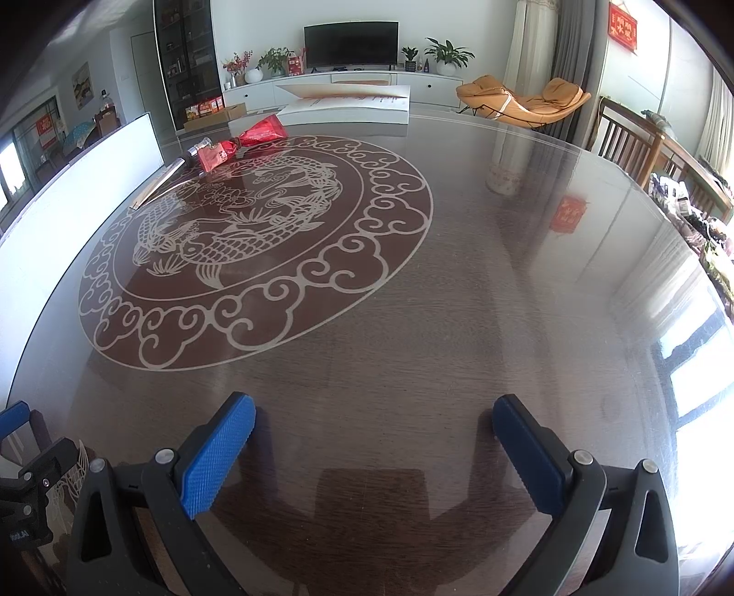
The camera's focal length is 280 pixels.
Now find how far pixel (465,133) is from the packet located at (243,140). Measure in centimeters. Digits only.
30.8
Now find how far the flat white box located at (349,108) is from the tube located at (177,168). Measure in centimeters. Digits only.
25.9
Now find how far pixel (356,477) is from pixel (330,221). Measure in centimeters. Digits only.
16.4
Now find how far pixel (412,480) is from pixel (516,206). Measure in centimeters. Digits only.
23.1
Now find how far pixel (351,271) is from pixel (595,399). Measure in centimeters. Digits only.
16.0
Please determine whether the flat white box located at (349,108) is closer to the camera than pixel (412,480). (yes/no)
no
